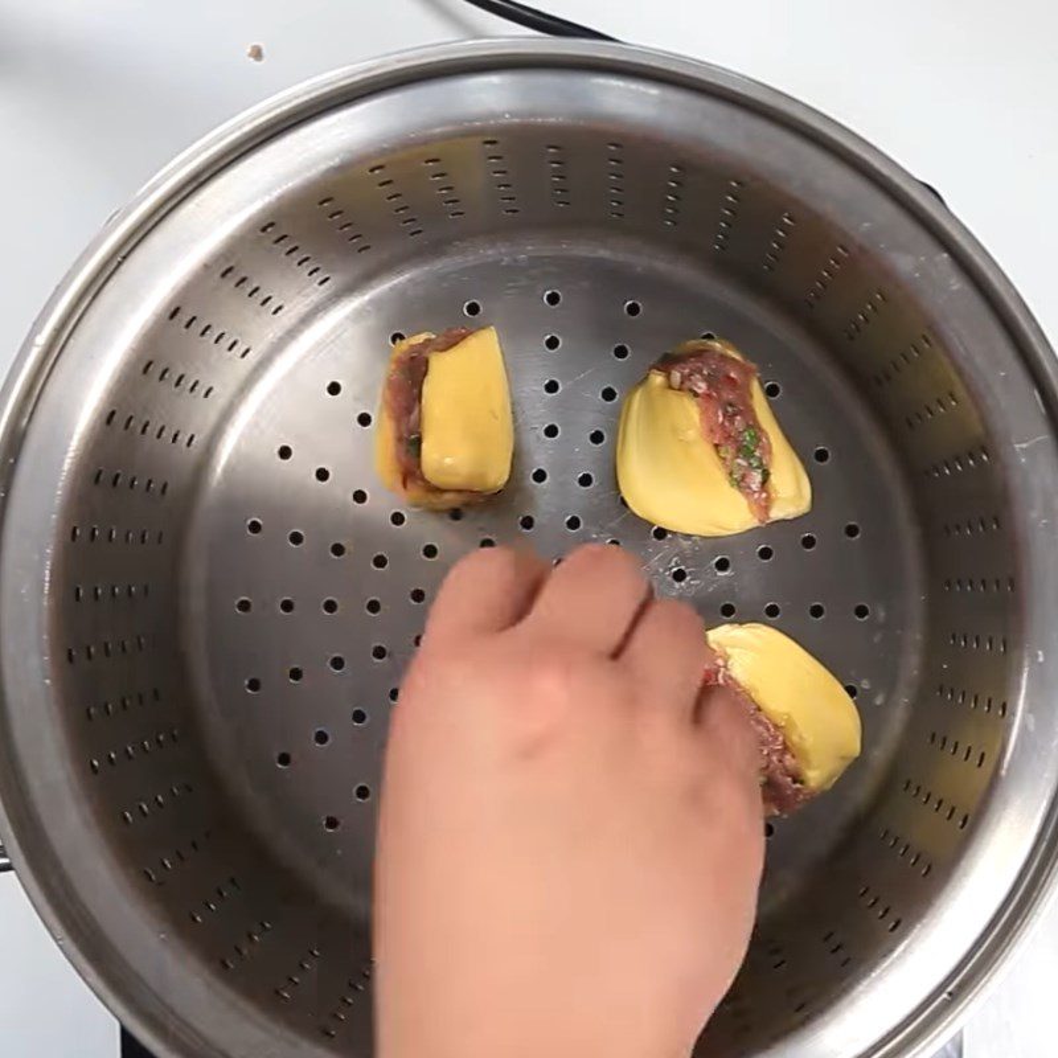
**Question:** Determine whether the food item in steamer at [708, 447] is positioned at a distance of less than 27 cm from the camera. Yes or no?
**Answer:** no

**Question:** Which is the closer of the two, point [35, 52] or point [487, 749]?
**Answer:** point [487, 749]

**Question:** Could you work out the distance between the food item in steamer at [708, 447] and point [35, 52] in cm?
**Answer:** 24.8 cm

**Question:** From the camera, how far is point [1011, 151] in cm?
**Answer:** 60.5 cm

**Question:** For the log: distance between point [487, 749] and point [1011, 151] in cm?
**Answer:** 27.9 cm

